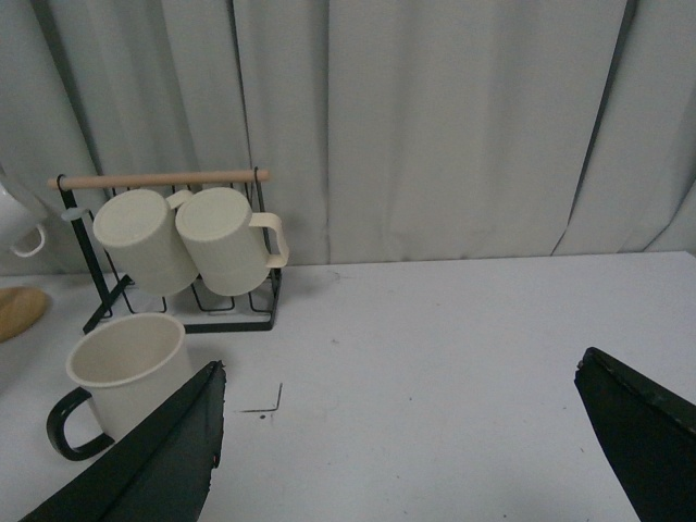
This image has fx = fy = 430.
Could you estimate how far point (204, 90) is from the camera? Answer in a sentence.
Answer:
From the lens, point (204, 90) is about 18.7 inches away.
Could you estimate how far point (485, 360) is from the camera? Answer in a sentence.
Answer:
From the lens, point (485, 360) is about 18.3 inches away.
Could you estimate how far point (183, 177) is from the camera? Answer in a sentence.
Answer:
From the lens, point (183, 177) is about 18.8 inches away.
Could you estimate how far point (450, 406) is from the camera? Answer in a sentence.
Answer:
From the lens, point (450, 406) is about 16.3 inches away.
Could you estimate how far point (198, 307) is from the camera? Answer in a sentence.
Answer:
From the lens, point (198, 307) is about 21.8 inches away.
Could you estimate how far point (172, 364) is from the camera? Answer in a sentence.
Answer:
From the lens, point (172, 364) is about 13.6 inches away.
